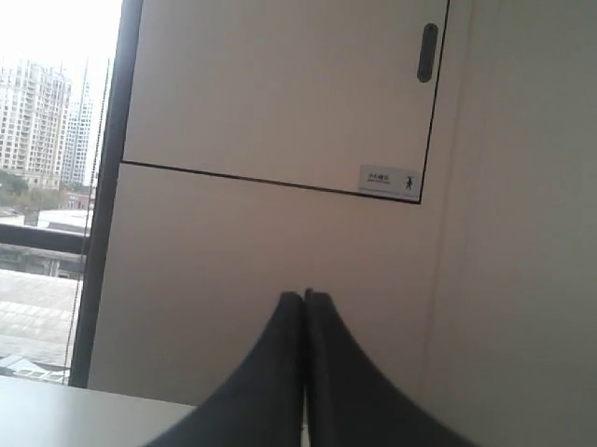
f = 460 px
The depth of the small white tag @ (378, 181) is 104.7 cm.
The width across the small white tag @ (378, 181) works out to 6.6 cm.
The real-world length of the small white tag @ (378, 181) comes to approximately 13.7 cm.
